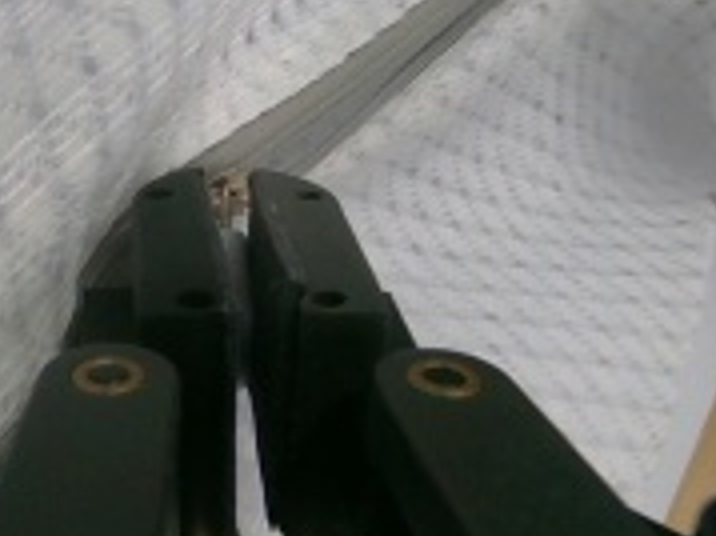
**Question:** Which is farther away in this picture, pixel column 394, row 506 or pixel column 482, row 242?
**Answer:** Pixel column 482, row 242

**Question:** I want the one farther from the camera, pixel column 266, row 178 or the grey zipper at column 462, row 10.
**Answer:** The grey zipper at column 462, row 10

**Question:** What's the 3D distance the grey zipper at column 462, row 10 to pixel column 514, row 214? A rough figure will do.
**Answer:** 4 cm

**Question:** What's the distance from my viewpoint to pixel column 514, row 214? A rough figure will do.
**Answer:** 17 cm

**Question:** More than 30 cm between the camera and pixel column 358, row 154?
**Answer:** No

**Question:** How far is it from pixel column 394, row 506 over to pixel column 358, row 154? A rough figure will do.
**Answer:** 8 cm

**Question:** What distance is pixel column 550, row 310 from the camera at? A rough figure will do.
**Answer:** 18 cm

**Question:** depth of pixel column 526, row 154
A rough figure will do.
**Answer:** 17 cm

